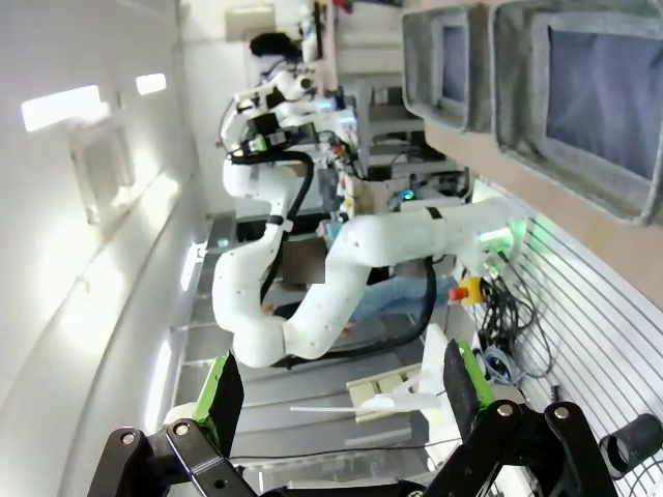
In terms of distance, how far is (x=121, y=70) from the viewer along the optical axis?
2812 millimetres

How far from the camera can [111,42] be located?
8.393 feet

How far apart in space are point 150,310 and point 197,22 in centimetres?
431.6

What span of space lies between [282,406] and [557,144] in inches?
132.20

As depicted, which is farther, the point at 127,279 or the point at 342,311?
the point at 127,279

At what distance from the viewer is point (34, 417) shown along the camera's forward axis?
1301 mm

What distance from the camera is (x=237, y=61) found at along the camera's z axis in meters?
5.055

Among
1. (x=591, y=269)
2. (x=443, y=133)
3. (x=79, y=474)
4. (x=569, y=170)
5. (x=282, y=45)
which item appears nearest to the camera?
(x=569, y=170)

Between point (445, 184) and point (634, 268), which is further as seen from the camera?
point (445, 184)

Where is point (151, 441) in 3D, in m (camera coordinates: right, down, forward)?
(-0.051, 0.053, 0.093)

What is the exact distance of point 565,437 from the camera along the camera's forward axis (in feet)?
0.269

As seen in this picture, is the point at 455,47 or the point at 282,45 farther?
the point at 282,45

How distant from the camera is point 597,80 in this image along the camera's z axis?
0.336 metres

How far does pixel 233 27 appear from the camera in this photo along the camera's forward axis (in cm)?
484.2

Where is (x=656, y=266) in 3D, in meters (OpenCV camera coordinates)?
(0.364, 0.009, 0.307)

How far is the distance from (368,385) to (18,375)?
237.5 cm

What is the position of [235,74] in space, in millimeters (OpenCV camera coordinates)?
(-1384, -2752, 5115)

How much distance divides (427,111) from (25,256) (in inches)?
74.60

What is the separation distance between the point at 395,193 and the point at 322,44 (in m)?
1.157

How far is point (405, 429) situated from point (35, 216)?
10.379ft

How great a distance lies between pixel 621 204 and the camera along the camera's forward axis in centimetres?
32.4

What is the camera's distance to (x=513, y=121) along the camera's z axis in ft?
1.560

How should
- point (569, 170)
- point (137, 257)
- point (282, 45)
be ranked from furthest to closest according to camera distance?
point (282, 45), point (137, 257), point (569, 170)
